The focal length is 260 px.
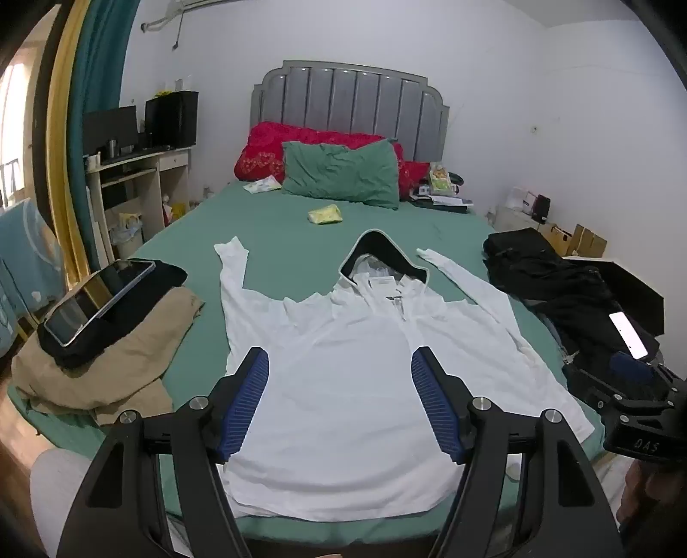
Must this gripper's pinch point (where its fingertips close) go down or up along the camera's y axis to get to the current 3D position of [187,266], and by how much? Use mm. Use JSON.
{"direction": "up", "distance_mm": 74}

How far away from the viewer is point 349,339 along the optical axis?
432 mm

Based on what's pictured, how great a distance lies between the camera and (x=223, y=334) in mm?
416

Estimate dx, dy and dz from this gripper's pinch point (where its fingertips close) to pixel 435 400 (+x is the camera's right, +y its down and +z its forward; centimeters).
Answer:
(3.4, 0.7, -4.7)

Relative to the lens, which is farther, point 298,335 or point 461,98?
point 461,98

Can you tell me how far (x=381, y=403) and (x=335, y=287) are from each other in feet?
0.941

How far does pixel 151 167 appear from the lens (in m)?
1.277

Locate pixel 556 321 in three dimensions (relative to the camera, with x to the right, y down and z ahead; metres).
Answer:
(0.532, 0.095, 0.485)

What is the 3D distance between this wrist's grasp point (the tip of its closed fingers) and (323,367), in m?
0.263

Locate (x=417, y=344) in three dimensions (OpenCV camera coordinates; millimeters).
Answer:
(135, 106, 434)

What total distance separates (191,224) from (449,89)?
6.440 feet

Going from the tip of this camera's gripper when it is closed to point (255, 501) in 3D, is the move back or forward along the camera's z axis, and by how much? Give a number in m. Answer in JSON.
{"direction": "forward", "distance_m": 0.064}

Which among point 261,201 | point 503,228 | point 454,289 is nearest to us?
point 454,289

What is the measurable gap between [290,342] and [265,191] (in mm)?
1113

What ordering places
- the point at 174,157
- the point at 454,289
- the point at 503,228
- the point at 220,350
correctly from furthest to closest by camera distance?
the point at 503,228 → the point at 174,157 → the point at 454,289 → the point at 220,350

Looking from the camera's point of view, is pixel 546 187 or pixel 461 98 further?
pixel 546 187

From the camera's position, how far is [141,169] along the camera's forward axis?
4.108ft

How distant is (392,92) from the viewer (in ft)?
4.891

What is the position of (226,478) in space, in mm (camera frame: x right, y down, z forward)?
(-122, 212, 209)

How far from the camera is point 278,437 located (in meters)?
0.266

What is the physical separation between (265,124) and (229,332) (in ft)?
4.991

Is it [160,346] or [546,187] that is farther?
[546,187]

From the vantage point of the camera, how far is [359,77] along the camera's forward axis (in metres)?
1.431

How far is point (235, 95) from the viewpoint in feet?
4.752

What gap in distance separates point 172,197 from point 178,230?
47.87 inches

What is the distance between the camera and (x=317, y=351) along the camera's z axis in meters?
0.403

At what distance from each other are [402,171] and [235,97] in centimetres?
131.9
